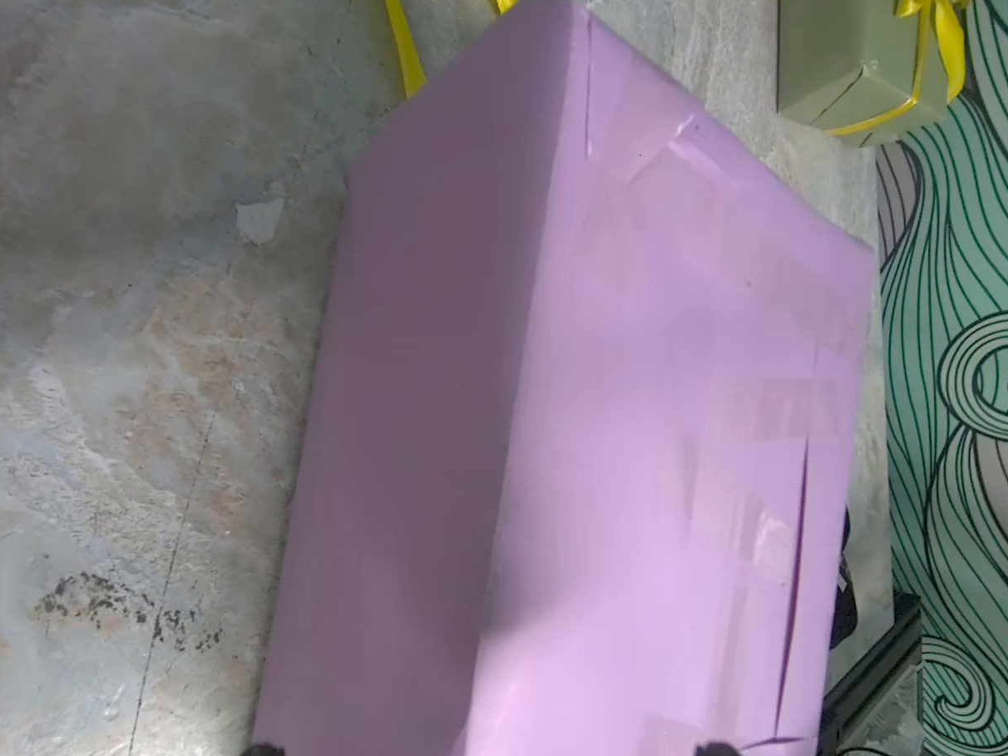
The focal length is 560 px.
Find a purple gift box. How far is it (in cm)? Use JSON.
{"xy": [563, 455], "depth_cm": 12.4}
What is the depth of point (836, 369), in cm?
19.0
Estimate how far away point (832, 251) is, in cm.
18.6
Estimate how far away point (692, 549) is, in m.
0.15
